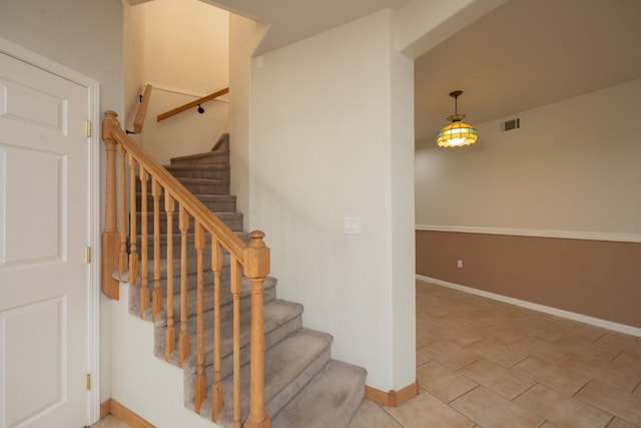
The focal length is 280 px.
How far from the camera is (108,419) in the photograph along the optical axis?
1708 millimetres

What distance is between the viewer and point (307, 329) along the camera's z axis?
84.7 inches

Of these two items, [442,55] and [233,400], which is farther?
[442,55]

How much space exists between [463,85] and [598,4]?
1.19 metres

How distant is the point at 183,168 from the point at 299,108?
1545 mm

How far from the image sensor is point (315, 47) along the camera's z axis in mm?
2156

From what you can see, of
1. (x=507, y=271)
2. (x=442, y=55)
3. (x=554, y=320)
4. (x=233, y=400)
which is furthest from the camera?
(x=507, y=271)

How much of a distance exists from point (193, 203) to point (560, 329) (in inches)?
150

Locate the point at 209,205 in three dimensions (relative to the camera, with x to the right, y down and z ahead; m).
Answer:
(-1.04, -0.08, 2.63)

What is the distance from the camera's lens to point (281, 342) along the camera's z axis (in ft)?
6.29

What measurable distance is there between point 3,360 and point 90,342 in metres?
0.38

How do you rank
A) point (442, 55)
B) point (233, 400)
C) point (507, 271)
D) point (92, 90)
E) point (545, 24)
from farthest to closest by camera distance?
1. point (507, 271)
2. point (442, 55)
3. point (545, 24)
4. point (92, 90)
5. point (233, 400)

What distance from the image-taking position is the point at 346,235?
79.0 inches

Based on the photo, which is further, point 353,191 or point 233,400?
point 353,191

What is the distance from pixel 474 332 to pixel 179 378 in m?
2.81

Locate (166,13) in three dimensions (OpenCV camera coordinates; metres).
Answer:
(-2.10, -2.73, 3.82)

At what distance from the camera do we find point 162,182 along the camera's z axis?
1.43 meters

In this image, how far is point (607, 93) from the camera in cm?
302

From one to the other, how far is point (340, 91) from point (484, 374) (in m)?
2.42

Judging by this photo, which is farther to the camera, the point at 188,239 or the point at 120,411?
the point at 188,239

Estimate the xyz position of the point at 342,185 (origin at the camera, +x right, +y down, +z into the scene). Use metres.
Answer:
(0.16, -0.20, 2.02)

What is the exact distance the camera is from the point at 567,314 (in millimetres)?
3291

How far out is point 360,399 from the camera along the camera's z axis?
1.81 metres
